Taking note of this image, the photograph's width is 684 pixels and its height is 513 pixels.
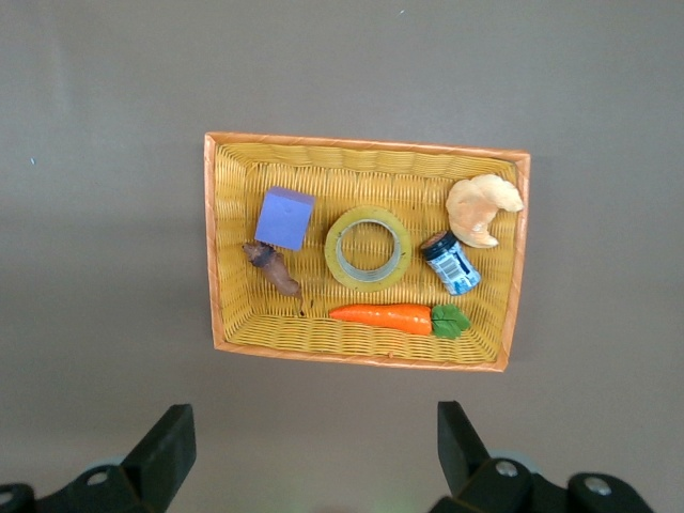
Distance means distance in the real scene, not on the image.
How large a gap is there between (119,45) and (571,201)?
63.9 centimetres

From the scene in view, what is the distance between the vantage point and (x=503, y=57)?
524 mm

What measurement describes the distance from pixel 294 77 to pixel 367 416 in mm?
500

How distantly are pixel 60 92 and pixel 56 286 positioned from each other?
27.8 centimetres

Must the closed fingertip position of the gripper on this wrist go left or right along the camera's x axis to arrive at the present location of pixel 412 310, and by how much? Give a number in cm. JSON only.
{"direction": "right", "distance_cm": 10.4}

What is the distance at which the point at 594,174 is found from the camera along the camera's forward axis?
54.8 cm

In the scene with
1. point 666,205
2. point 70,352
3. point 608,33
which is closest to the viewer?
point 608,33

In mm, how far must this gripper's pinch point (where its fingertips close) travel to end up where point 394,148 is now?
384

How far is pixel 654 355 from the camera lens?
0.595 m

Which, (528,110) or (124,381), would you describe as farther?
(124,381)

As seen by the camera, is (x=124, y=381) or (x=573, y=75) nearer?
(x=573, y=75)

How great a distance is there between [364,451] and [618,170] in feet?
1.790

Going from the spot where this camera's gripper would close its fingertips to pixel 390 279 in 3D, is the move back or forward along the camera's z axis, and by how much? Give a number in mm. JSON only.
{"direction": "forward", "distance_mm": 380}

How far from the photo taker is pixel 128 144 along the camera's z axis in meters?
0.568

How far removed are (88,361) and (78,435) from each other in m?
0.133

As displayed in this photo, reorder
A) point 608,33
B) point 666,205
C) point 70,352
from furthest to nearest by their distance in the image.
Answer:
1. point 70,352
2. point 666,205
3. point 608,33

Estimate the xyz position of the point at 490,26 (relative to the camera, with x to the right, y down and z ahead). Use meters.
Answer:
(0.184, -0.293, 0.518)

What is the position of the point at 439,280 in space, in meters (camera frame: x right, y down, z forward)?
(0.133, 0.031, 0.579)

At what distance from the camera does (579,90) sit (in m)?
0.528

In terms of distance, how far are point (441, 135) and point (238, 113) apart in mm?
273

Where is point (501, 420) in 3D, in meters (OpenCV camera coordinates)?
(0.240, 0.248, 0.627)

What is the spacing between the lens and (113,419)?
65.5 cm

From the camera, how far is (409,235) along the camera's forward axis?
57.3 cm

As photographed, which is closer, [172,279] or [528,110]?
[528,110]

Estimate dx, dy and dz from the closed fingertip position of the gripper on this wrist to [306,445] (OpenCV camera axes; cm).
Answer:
(-5.0, 23.5, 48.5)

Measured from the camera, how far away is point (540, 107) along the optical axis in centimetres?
53.4

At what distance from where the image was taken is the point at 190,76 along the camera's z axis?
546 millimetres
